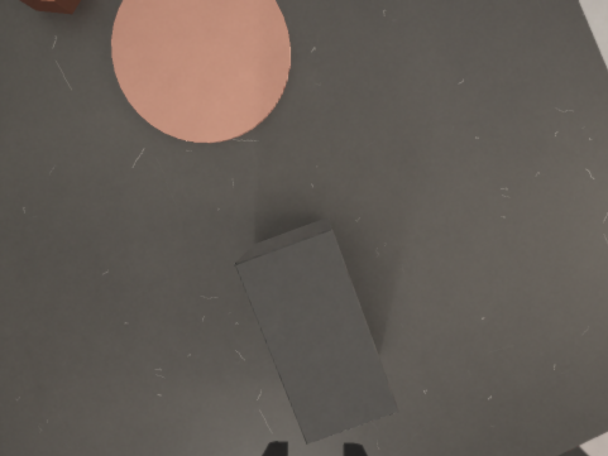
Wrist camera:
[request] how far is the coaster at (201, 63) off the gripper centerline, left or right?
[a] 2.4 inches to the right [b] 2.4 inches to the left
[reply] b
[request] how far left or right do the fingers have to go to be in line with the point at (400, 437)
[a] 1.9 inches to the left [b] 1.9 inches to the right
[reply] b
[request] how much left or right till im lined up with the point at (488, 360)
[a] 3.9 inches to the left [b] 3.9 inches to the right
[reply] b
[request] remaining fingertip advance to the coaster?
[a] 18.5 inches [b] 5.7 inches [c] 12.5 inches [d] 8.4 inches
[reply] b
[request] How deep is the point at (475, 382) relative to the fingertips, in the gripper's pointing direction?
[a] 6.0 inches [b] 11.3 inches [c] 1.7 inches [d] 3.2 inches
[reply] a
